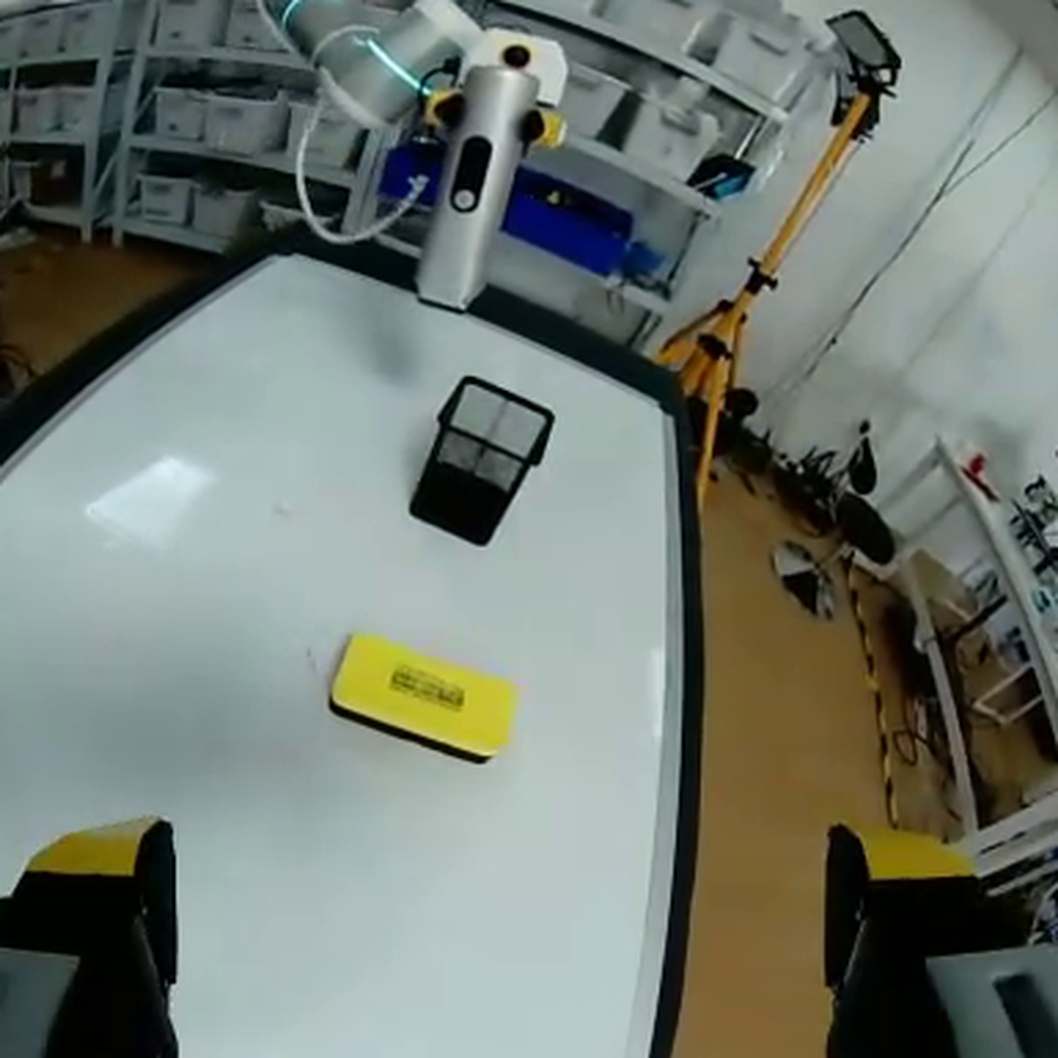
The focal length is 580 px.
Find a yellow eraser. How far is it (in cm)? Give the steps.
Position in the image: (421, 699)
Edge pixels: (338, 669), (509, 728)
Span in pixels = sqrt((509 - 338)^2 + (728 - 669)^2) = 181 px
Actual span ≈ 11.0 cm
Distance from the camera = focal length * actual span / span in pixels = 580 * 11.0 / 181 = 35.2 cm
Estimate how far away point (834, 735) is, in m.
1.649
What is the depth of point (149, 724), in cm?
29.0
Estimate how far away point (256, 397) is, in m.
0.482
